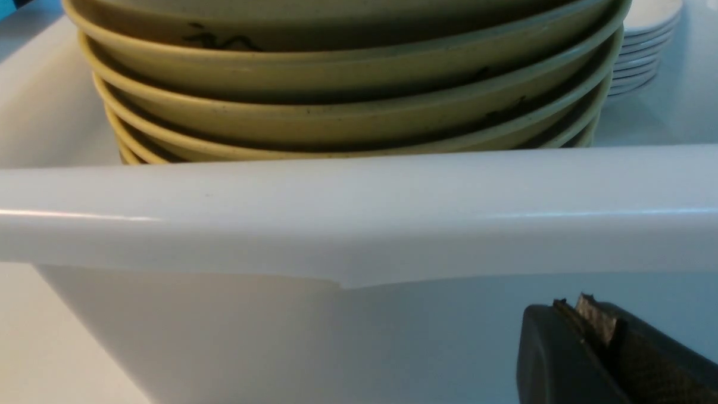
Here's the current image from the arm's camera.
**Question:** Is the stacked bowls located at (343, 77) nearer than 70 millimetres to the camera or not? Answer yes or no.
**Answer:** no

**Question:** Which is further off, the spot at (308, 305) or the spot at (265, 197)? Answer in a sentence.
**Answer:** The more distant is the spot at (308, 305).

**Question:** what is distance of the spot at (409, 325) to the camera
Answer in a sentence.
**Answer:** It's 182 millimetres away.

